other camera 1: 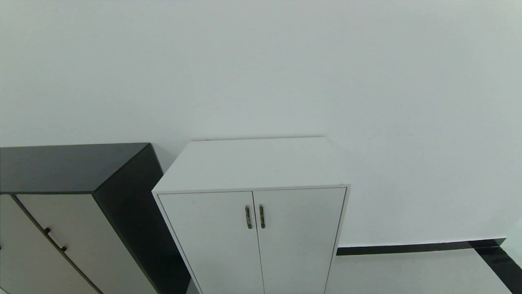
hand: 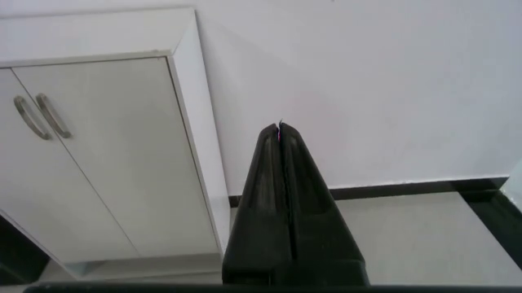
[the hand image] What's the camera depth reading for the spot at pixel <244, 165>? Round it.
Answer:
100 cm
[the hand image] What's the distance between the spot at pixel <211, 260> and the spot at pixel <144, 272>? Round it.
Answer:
23 cm
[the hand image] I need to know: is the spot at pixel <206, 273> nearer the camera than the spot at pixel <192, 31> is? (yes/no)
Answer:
no
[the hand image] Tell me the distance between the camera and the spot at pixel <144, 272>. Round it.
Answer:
90 cm
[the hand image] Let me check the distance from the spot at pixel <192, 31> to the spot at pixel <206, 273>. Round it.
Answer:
73 cm
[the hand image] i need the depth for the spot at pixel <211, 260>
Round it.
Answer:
90 cm
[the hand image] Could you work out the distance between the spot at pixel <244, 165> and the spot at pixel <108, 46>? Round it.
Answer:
64 cm
